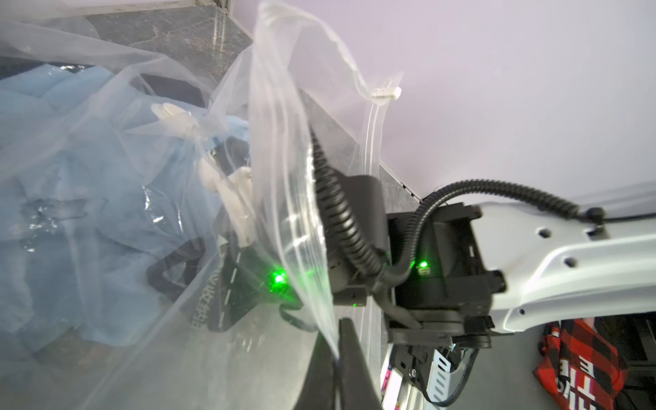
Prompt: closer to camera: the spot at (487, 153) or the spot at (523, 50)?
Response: The spot at (523, 50)

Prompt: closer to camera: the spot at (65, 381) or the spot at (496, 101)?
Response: The spot at (65, 381)

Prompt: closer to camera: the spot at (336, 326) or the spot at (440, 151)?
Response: The spot at (336, 326)

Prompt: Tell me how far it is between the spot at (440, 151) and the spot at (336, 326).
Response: 54.4 cm

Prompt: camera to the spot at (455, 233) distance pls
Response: 14.5 cm

